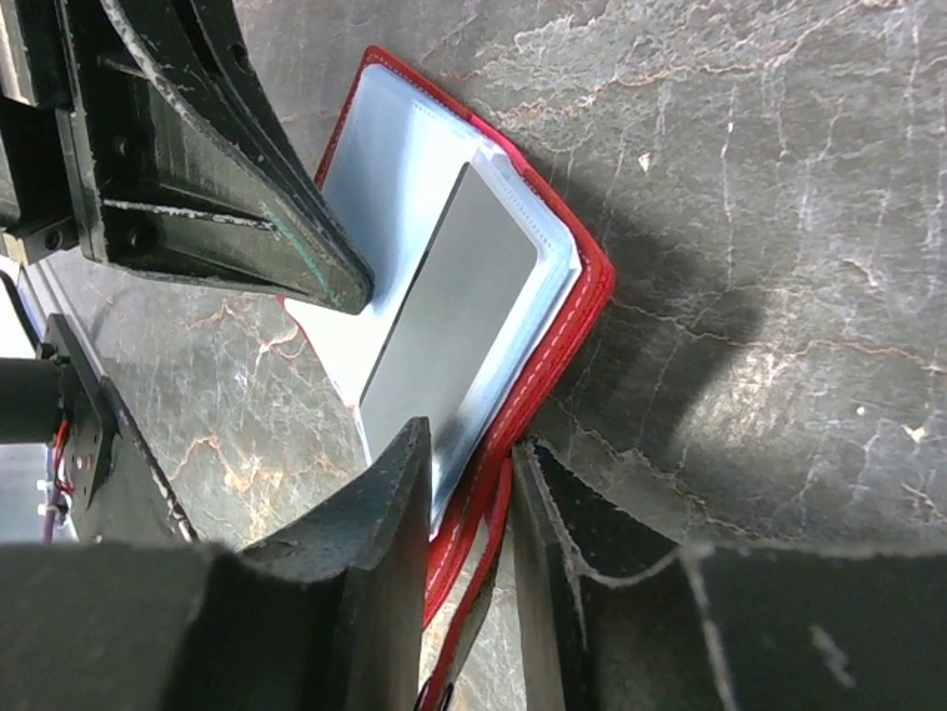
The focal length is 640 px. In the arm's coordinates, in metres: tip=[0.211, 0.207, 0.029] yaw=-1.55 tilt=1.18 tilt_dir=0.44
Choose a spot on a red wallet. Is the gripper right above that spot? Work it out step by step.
Red wallet: pixel (481, 496)
Spot straight below the gripper: (469, 429)
Gap right in the image ≈ 0.004 m
Gap up in the image ≈ -0.015 m
Image right, in the arm's axes = (cos(yaw), sin(yaw)) = (cos(-1.55), sin(-1.55)) = (0.021, -1.000)
Image up, in the arm's axes = (-sin(yaw), cos(yaw)) = (1.000, 0.021)
Move = gap right · image right + gap up · image up = 0.004 · (0.021, -1.000) + (-0.015) · (1.000, 0.021) = (-0.015, -0.004) m
Goal = tip + move = (0.211, 0.207) + (-0.015, -0.004) = (0.196, 0.203) m
Distance to move = √((-0.015)² + (-0.004)²) = 0.016 m
Lined up (within 0.02 m)? 0.016 < 0.02, so yes
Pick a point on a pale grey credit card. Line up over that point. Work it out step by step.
Pale grey credit card: pixel (477, 265)
Spot straight below the gripper: (469, 429)
Gap right in the image ≈ -0.001 m
Gap up in the image ≈ 0.040 m
Image right, in the arm's axes = (cos(yaw), sin(yaw)) = (cos(-1.55), sin(-1.55)) = (0.021, -1.000)
Image up, in the arm's axes = (-sin(yaw), cos(yaw)) = (1.000, 0.021)
Move = gap right · image right + gap up · image up = -0.001 · (0.021, -1.000) + 0.040 · (1.000, 0.021) = (0.040, 0.002) m
Goal = tip + move = (0.211, 0.207) + (0.040, 0.002) = (0.251, 0.209) m
Distance to move = √(0.040² + 0.002²) = 0.040 m
Lined up to begin with (within 0.02 m)? 0.040 ≥ 0.02, so no
